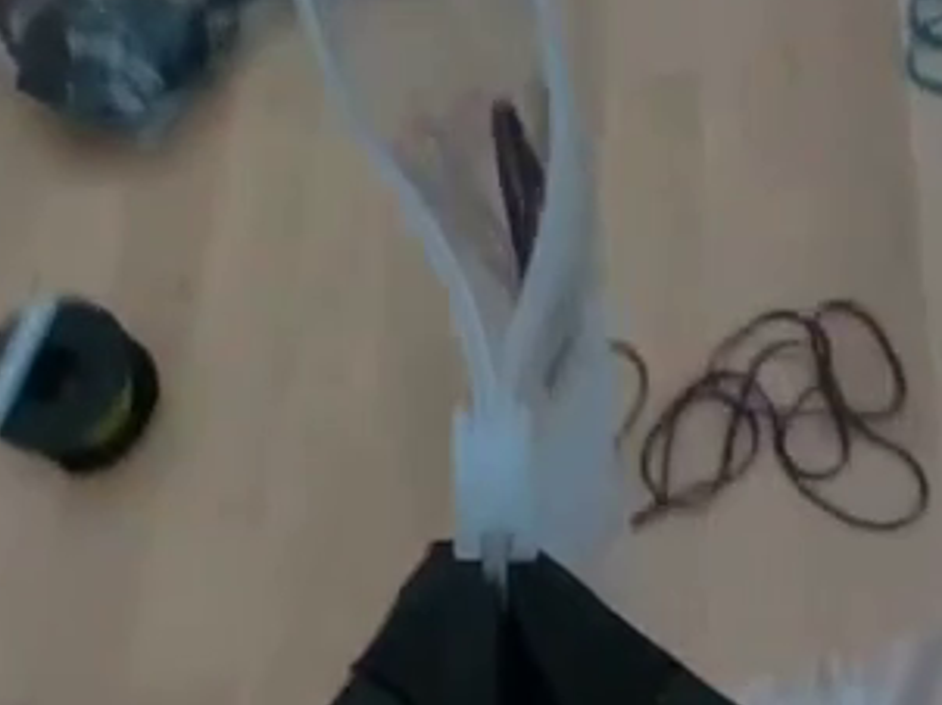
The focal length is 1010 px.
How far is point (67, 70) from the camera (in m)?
0.466
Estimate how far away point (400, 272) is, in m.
0.436
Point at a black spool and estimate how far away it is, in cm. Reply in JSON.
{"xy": [63, 372], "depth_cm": 41.0}
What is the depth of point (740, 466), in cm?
38.2
